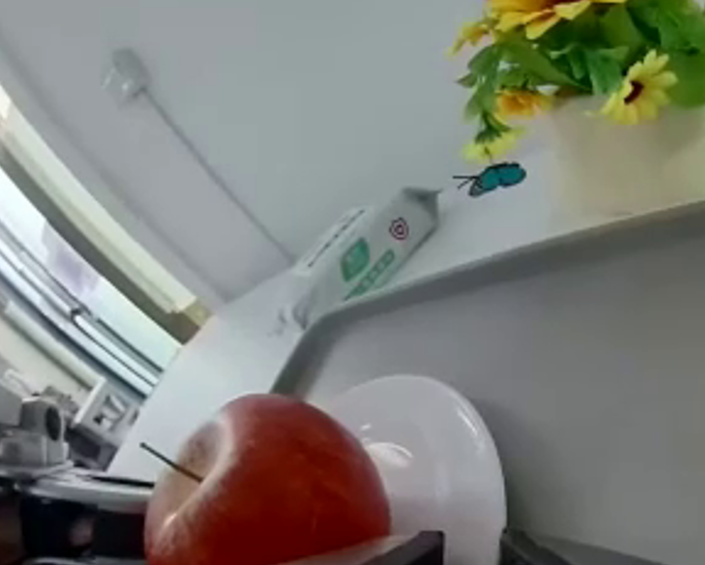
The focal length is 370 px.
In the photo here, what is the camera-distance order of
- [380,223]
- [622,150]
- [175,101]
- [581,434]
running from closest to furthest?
[581,434]
[622,150]
[380,223]
[175,101]

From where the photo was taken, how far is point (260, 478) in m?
0.103

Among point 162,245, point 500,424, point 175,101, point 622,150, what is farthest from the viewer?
point 162,245

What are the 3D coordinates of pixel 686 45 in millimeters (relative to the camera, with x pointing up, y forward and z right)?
(104, 100, 121)

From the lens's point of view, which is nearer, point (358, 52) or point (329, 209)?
point (358, 52)

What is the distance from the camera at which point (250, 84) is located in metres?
0.611

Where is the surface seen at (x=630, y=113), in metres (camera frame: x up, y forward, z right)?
(0.070, 0.112, 0.099)

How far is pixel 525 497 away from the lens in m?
0.098

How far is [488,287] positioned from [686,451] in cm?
13.4

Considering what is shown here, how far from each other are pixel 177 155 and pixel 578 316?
0.828 metres

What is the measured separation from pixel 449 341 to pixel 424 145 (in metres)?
0.449

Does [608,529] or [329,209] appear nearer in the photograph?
[608,529]

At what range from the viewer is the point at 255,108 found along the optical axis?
25.11 inches

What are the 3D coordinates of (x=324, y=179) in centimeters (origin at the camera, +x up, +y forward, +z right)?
(18.1, 67.7, -5.3)

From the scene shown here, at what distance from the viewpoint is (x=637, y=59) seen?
0.375 feet

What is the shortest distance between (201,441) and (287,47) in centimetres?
58.8

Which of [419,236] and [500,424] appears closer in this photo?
[500,424]

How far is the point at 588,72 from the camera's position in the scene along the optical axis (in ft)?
0.424

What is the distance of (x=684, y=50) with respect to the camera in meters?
0.100

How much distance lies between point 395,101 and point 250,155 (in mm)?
298

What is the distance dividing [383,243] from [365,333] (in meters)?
0.111

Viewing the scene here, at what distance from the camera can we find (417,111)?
20.90 inches

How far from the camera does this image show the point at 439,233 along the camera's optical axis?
0.347 metres
